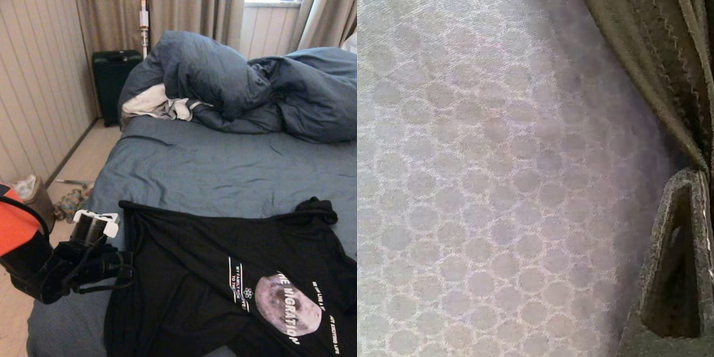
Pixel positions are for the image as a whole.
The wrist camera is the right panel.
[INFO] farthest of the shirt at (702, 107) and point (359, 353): point (359, 353)
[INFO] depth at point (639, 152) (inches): 5
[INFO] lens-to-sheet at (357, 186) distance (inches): 6
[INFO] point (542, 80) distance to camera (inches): 5
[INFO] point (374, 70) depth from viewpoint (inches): 5
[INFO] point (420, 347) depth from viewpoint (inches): 6
